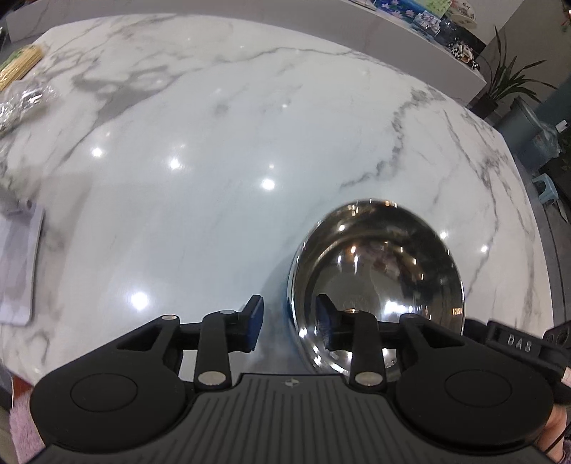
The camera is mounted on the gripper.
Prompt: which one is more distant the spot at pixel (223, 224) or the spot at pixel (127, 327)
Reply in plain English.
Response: The spot at pixel (223, 224) is the farther one.

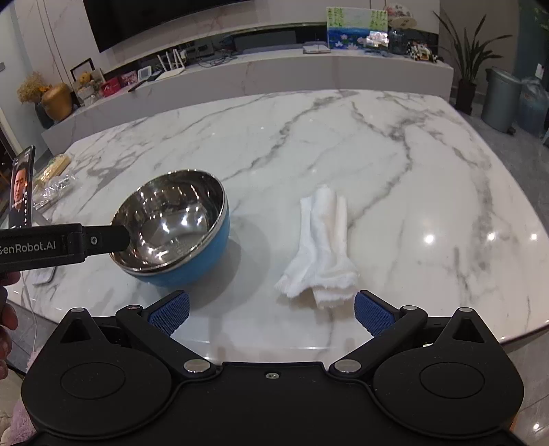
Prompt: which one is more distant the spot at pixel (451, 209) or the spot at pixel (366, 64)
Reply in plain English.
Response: The spot at pixel (366, 64) is the farther one.

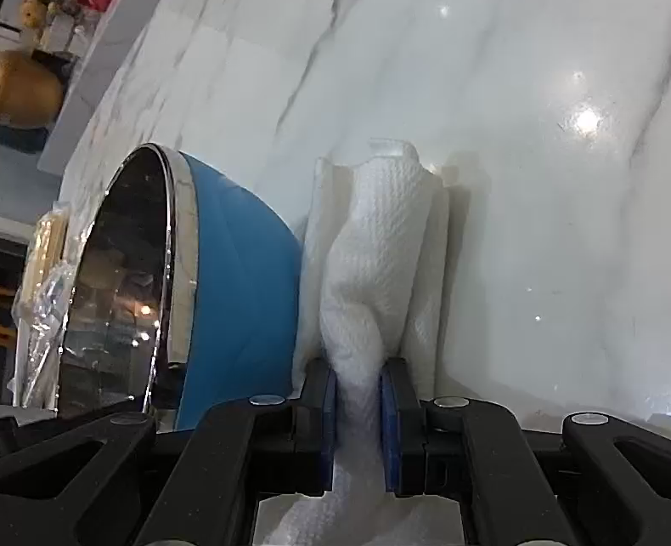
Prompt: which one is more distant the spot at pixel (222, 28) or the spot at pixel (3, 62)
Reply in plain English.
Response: The spot at pixel (3, 62) is the farther one.

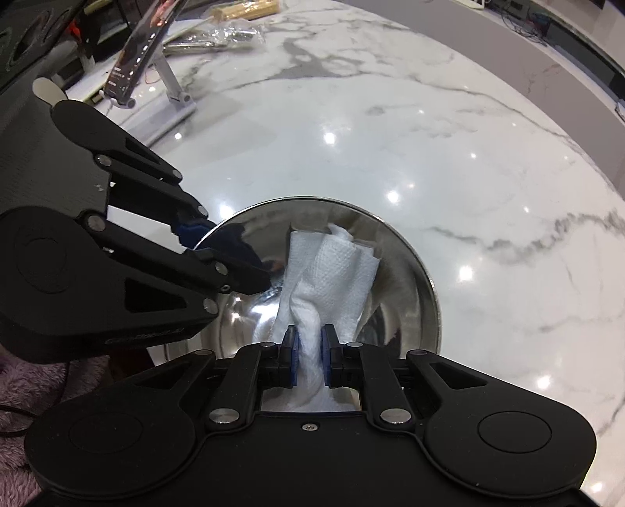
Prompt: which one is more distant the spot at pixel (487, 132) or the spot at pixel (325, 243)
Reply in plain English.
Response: The spot at pixel (487, 132) is the farther one.

